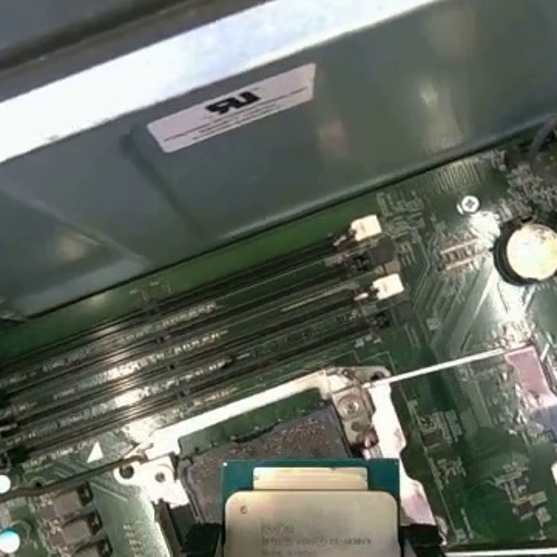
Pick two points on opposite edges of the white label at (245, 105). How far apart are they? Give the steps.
True size ≈ 3.0 cm
Edges: (157, 139), (314, 79)
Apparent size = √((314 - 157)² + (139 - 79)²) = 168 px
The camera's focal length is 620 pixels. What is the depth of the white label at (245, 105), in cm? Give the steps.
Depth = focal length · true size / apparent size = 620 · 3.0 / 168 = 11.1 cm
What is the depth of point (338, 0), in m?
0.070
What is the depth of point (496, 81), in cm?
14.7
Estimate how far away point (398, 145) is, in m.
0.179
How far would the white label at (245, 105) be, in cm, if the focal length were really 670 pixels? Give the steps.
Depth = focal length · true size / apparent size = 670 · 3.0 / 168 = 12.0 cm
